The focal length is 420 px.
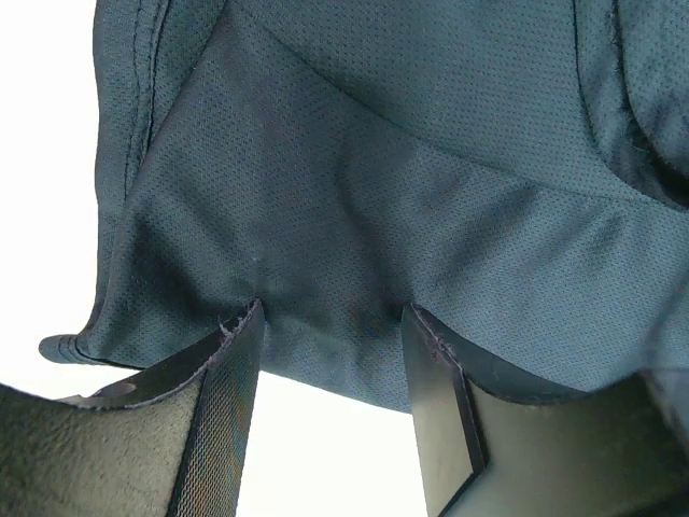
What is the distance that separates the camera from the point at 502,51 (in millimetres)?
109

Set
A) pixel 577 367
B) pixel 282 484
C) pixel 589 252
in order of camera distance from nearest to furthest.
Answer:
pixel 589 252
pixel 577 367
pixel 282 484

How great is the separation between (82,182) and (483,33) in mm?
121

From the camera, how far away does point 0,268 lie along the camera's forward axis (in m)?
0.14

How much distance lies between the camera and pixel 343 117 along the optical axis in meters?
0.12

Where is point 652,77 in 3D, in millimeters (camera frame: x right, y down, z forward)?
(80, -48, 109)

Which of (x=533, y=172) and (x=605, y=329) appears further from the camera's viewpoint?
(x=605, y=329)

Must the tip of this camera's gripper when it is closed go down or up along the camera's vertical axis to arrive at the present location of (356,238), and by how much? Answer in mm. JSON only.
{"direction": "up", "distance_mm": 25}

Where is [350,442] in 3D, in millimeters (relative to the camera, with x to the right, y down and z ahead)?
(2, 83, 192)

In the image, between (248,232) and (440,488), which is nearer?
(440,488)

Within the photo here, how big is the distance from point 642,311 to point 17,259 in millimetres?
215

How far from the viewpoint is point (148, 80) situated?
0.355ft

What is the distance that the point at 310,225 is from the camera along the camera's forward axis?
0.436 feet

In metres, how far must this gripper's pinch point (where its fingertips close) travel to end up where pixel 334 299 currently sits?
0.006

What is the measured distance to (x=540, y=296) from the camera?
5.78 inches

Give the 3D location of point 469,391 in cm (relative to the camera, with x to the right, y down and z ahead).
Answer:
(2.3, 2.4, 7.8)

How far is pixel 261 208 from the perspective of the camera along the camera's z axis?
128 millimetres

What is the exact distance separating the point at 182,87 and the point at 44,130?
1.68 inches

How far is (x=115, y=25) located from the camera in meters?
0.10

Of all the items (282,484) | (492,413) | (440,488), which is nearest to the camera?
(492,413)

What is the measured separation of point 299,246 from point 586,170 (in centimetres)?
8.9

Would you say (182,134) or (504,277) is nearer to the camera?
(182,134)

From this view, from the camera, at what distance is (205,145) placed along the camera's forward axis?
0.12 metres

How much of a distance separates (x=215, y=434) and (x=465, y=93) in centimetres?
10.5

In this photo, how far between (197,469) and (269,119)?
0.283 ft

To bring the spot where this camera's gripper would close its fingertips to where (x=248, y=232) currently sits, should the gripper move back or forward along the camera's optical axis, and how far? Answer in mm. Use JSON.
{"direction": "back", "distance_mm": 18}

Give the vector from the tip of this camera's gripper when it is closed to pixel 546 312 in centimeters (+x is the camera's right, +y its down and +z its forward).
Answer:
(7.5, 0.0, 0.1)
